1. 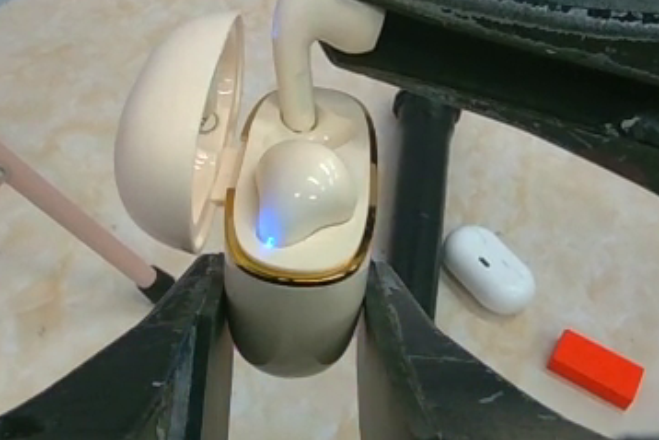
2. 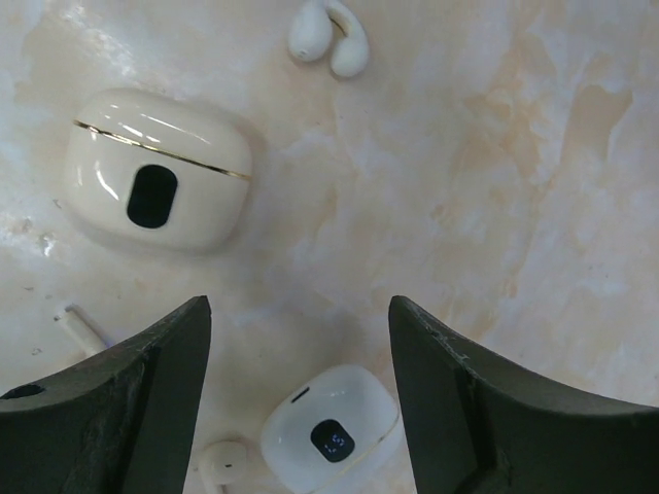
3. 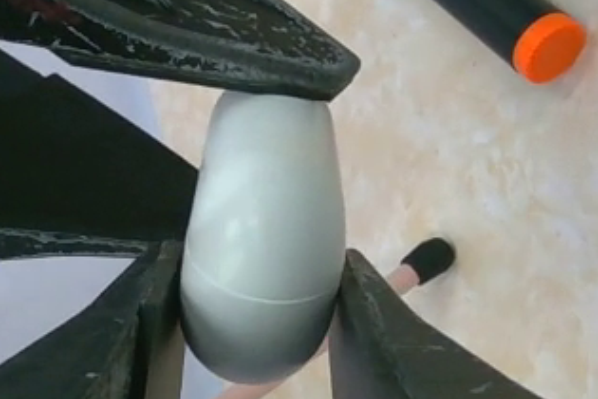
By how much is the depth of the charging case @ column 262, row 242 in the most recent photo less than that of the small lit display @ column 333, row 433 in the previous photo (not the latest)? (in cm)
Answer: 4.8
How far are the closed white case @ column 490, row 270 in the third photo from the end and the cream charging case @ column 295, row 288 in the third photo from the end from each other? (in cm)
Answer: 41.0
